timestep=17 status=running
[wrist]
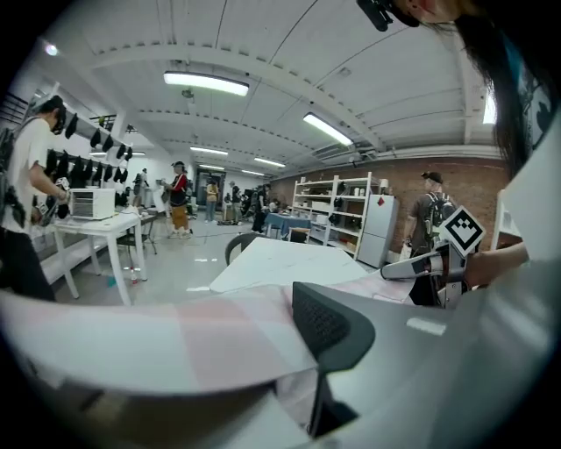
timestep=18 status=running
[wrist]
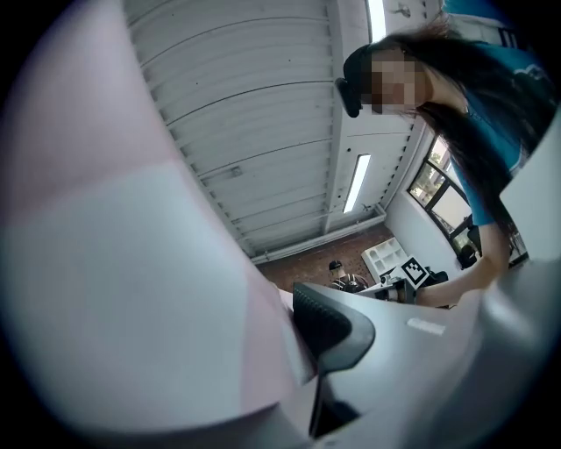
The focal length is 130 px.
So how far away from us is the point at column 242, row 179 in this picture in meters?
About 1.75 m
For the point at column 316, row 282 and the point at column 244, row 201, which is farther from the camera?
The point at column 316, row 282
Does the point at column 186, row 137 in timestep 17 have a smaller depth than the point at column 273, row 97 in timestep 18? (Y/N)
N
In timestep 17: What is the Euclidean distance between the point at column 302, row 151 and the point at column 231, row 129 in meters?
About 2.18 m
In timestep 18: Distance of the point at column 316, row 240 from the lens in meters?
About 2.99 m
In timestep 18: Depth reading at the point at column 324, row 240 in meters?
About 3.08 m
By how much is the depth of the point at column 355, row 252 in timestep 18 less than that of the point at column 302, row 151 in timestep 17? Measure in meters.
0.86 m
